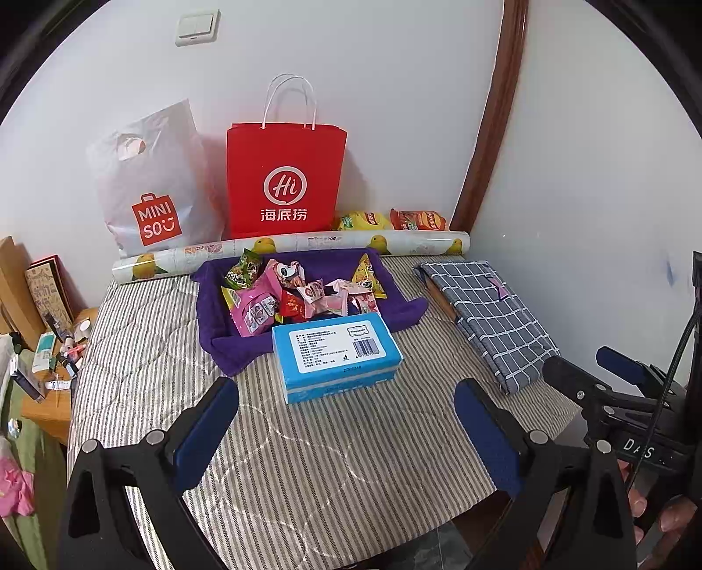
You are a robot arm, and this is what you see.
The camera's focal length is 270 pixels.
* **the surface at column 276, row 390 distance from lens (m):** 0.338
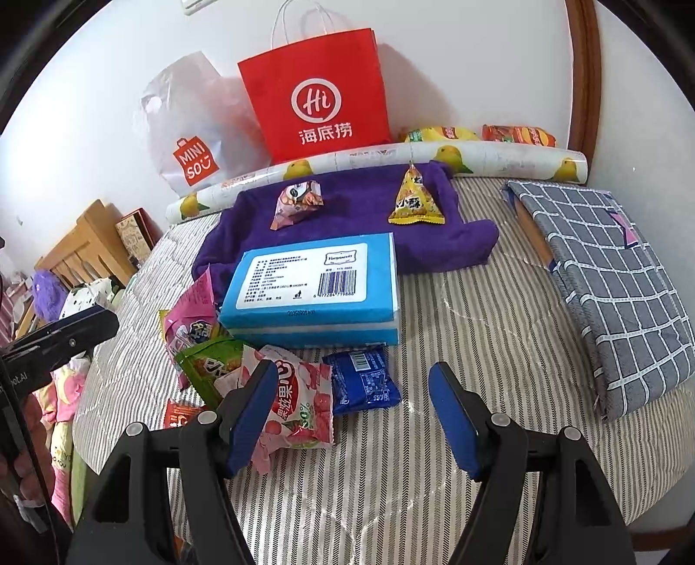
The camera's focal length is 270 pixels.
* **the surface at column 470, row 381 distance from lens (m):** 0.195
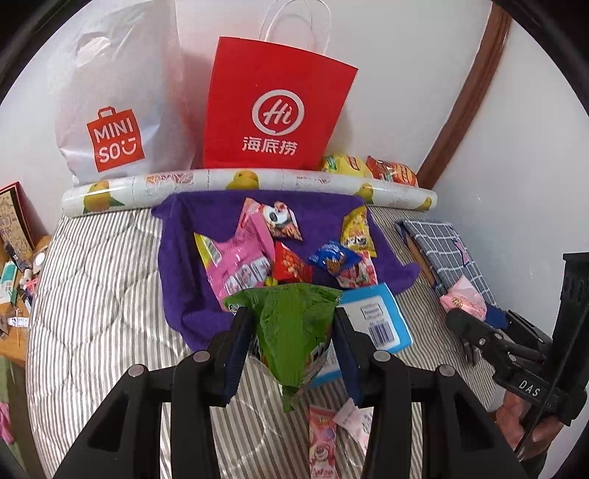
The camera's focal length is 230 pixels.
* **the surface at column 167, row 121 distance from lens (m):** 0.250
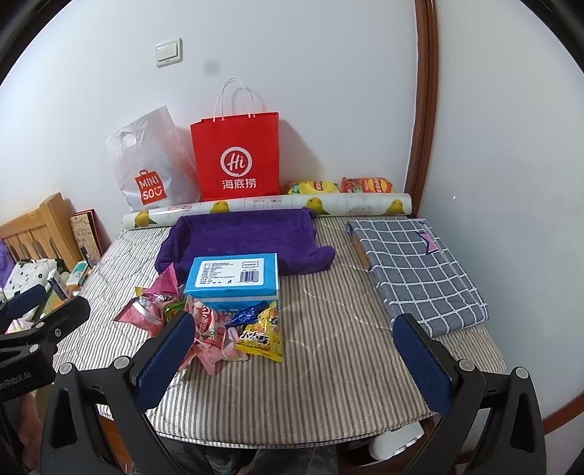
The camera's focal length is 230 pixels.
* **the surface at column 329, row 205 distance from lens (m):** 0.610
